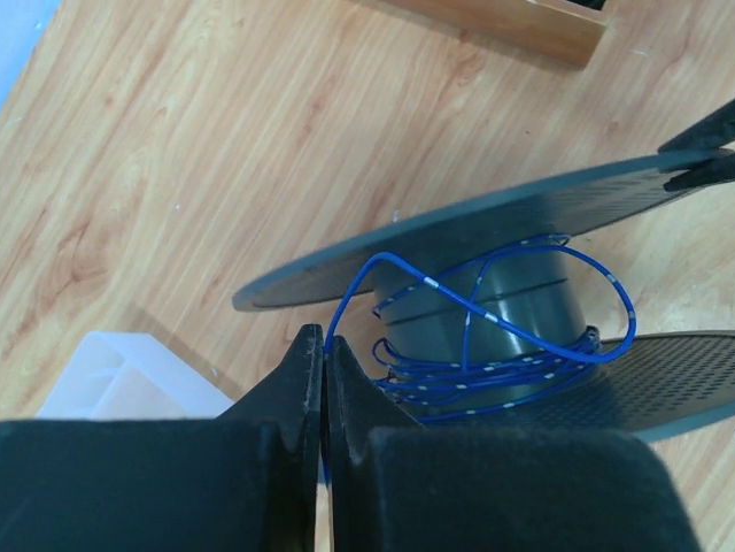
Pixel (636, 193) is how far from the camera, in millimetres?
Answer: Somewhere near 157 millimetres.
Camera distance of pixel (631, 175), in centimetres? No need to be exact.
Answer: Somewhere near 13 centimetres.
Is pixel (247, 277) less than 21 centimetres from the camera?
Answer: No
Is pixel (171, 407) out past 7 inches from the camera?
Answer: Yes
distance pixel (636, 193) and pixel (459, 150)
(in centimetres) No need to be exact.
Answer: Best guess: 19 centimetres.
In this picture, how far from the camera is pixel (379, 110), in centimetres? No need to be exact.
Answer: Estimated at 35 centimetres.
